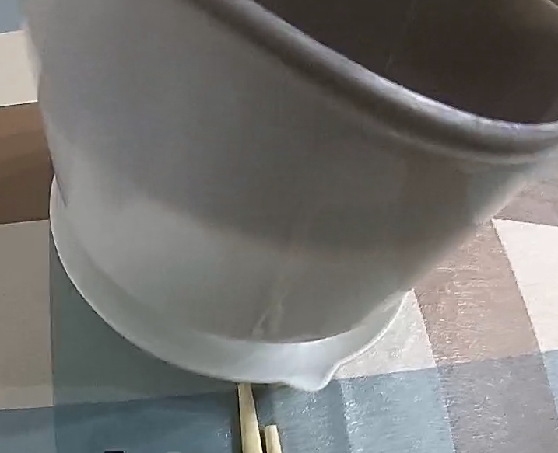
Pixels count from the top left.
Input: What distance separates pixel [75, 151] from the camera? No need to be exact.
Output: Roughly 3in.
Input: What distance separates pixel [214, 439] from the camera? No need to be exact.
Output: Roughly 5in.
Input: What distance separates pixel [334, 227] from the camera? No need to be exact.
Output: Roughly 3in.
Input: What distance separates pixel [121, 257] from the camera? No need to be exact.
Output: Roughly 4in.
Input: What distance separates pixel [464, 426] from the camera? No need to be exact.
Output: Roughly 6in.
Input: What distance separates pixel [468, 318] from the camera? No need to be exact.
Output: Roughly 7in.
